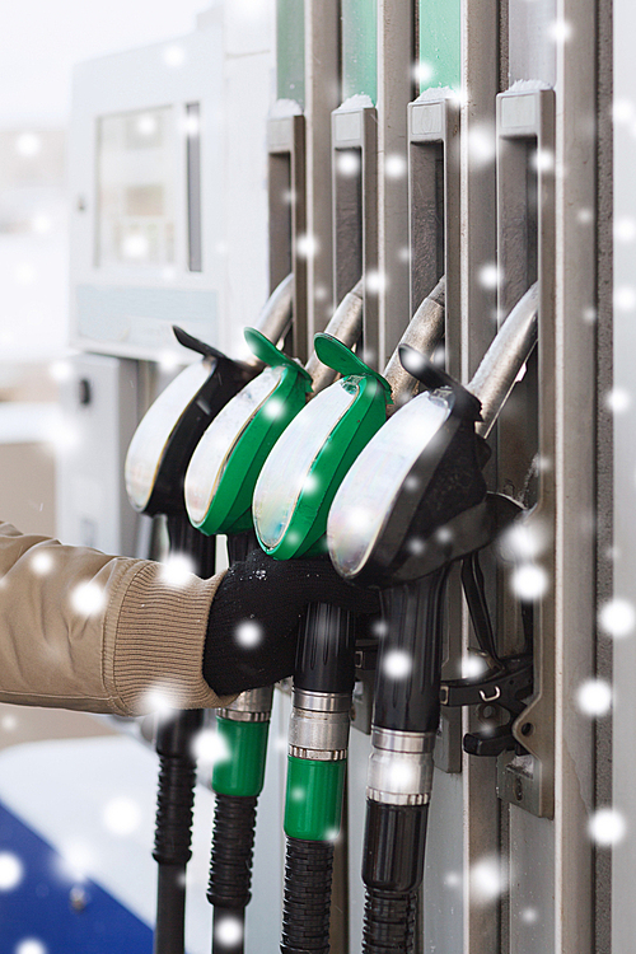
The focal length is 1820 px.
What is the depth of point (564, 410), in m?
1.244
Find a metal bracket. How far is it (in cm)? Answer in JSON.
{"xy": [538, 405], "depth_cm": 125.9}
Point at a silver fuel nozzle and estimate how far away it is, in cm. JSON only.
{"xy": [505, 359], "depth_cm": 124.0}
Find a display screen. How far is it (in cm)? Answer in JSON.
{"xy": [136, 188], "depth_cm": 212.8}
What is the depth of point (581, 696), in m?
1.273
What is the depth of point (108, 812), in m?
2.182
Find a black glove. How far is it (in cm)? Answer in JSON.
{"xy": [269, 617], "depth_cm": 130.0}
